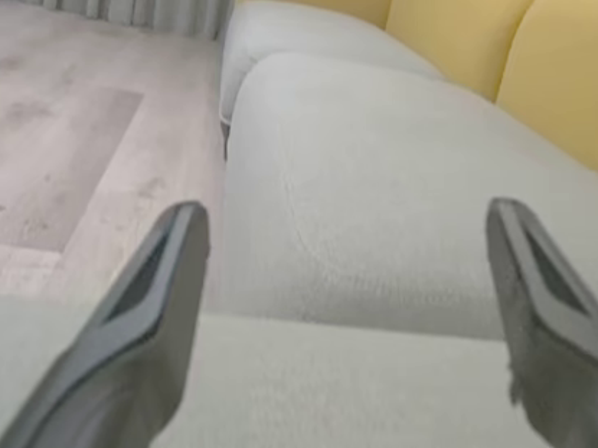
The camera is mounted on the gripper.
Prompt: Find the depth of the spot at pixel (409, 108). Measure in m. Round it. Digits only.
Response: 1.1

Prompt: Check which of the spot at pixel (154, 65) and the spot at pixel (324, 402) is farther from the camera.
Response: spot at pixel (154, 65)

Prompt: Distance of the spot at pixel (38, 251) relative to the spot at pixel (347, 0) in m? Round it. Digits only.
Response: 1.9

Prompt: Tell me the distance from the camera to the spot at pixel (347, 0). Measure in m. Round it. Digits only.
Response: 2.7

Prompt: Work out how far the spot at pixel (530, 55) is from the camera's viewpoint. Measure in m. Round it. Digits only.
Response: 1.5

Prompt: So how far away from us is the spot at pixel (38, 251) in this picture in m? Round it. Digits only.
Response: 1.2

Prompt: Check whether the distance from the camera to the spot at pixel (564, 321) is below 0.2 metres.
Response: yes

